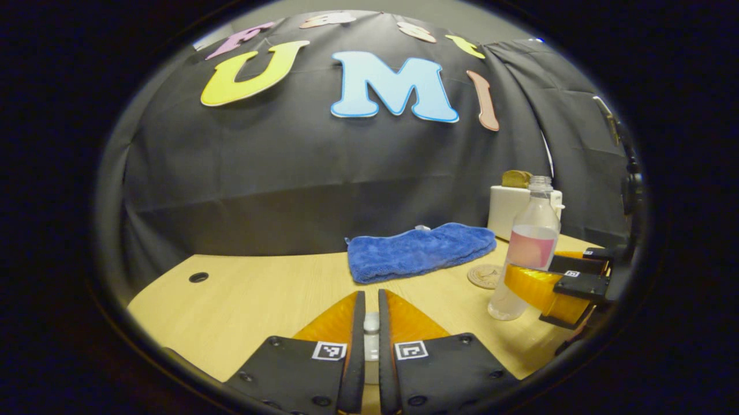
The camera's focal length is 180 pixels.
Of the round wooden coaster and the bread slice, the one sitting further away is the bread slice.
